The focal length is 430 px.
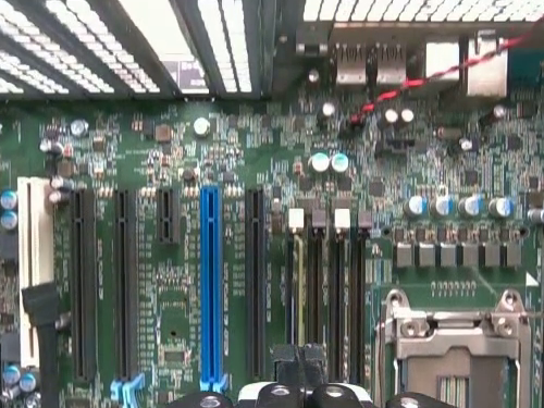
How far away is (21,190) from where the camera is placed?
0.19 meters

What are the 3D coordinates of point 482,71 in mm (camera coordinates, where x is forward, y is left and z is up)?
(178, -87, 55)

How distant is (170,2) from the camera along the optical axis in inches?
4.43

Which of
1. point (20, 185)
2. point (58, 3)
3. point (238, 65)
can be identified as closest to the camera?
point (58, 3)

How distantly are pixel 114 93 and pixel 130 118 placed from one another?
0.01 meters

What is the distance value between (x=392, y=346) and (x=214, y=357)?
8.5cm

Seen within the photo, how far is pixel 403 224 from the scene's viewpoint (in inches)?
8.10

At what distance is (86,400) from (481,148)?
22.7cm

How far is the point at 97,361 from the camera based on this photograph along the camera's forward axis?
20.2 cm

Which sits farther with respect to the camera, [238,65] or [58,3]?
[238,65]

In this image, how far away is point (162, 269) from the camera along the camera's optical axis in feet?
0.67

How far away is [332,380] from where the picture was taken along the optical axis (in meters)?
0.20

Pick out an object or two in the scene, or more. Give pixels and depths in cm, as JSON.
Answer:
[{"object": "motherboard", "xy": [184, 151], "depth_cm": 20.6}]

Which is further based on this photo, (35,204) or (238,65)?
(35,204)

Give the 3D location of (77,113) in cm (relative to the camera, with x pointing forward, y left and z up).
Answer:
(20.5, 9.3, 4.3)

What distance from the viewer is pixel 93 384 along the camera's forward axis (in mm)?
203

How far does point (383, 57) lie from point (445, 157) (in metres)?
0.06

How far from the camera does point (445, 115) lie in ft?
0.68
